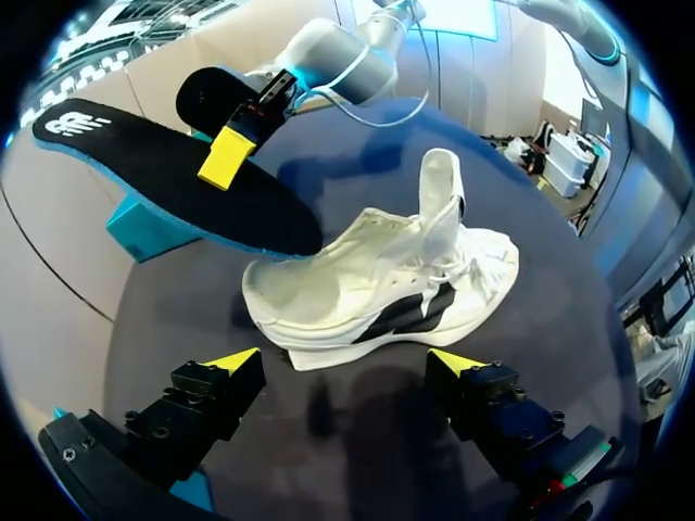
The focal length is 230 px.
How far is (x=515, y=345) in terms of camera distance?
0.642 feet

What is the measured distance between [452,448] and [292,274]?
22.7 cm

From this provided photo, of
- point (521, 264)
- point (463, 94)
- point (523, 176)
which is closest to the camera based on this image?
point (521, 264)

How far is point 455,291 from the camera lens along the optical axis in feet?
0.612

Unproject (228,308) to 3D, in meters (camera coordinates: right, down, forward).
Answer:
(-0.163, 0.060, 0.288)

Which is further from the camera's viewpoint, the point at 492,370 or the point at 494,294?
the point at 494,294

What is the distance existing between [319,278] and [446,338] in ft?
0.457

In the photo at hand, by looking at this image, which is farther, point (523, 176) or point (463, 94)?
point (463, 94)

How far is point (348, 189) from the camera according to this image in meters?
0.399

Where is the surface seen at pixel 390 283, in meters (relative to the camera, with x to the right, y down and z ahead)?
(0.030, 0.012, 0.152)

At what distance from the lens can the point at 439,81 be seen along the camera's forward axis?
1.451 metres

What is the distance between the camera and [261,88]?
0.164 m

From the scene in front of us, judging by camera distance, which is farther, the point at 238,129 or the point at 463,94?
the point at 463,94

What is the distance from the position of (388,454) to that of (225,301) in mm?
283

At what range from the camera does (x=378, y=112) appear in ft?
2.177

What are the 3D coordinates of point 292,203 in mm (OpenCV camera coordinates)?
(-41, -49, 171)

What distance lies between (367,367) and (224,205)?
0.643 ft

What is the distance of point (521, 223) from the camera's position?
0.962ft

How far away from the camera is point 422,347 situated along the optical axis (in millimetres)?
220

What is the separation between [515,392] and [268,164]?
24.33 inches

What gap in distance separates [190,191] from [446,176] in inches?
6.12

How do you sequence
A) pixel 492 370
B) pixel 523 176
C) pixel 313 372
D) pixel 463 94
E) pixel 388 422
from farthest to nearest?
pixel 463 94 > pixel 523 176 > pixel 313 372 > pixel 388 422 > pixel 492 370

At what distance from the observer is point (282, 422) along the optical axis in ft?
0.632
